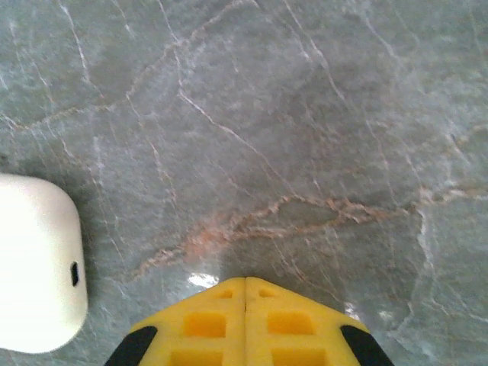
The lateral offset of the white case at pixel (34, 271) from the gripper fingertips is 63 mm left.
